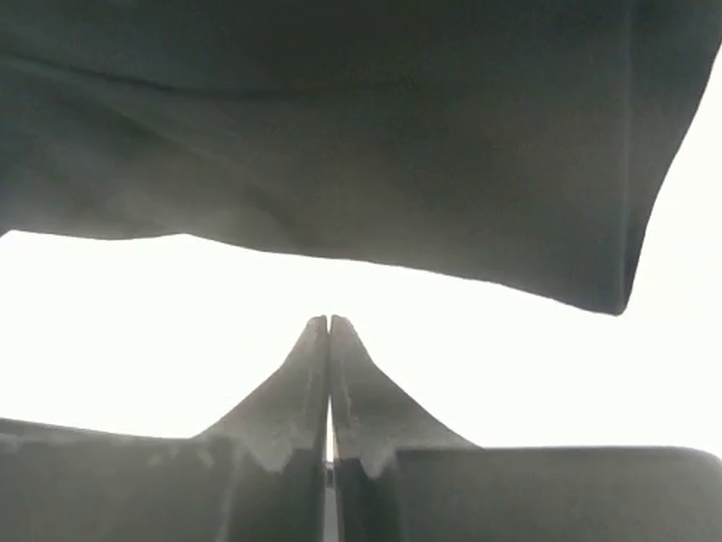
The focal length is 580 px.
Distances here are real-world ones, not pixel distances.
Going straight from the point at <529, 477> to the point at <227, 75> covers 12.9 centimetres.
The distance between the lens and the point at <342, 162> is 15.6 centimetres.
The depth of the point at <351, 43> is 13.0 centimetres.
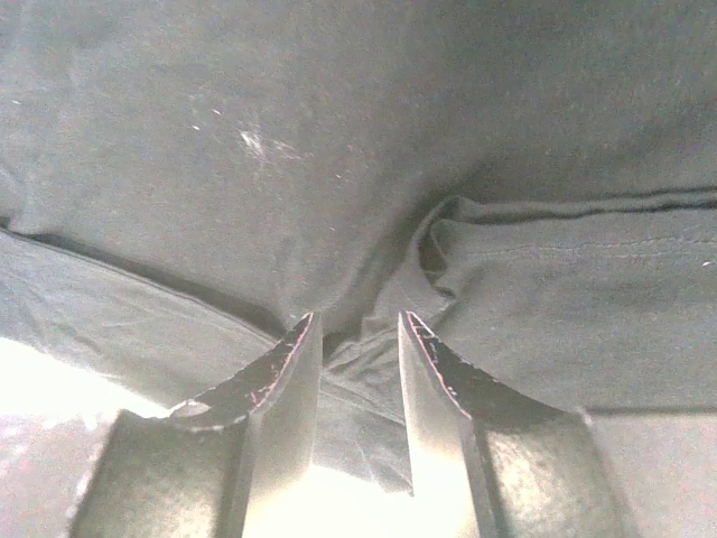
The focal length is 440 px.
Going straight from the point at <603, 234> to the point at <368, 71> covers 10.2 centimetres.
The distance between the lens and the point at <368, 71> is 15.7 centimetres.
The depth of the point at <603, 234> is 15.2 centimetres.
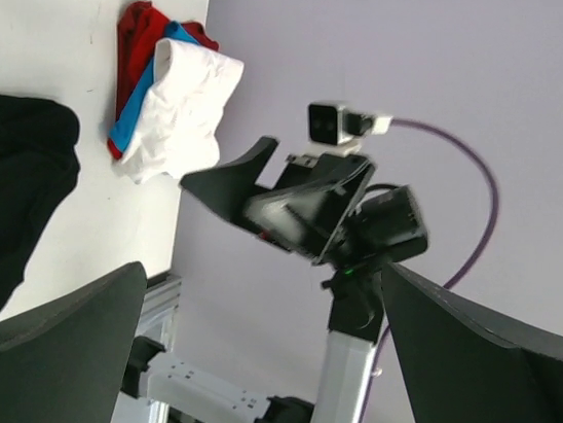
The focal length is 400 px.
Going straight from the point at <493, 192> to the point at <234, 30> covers 59.2 centimetres.
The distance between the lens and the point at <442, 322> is 9.8 centimetres.
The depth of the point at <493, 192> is 69.8 centimetres.
